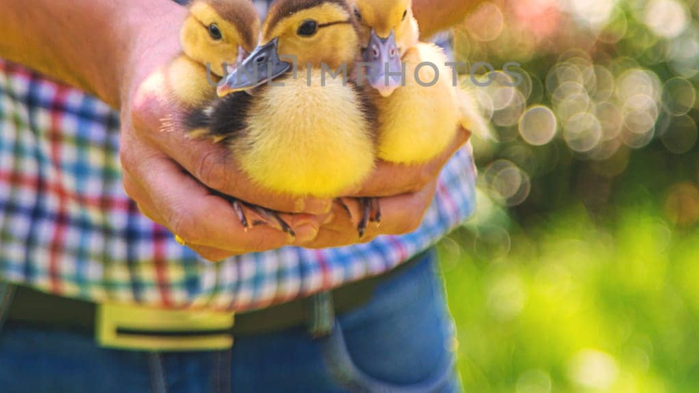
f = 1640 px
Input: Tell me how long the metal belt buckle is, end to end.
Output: 0.083 m
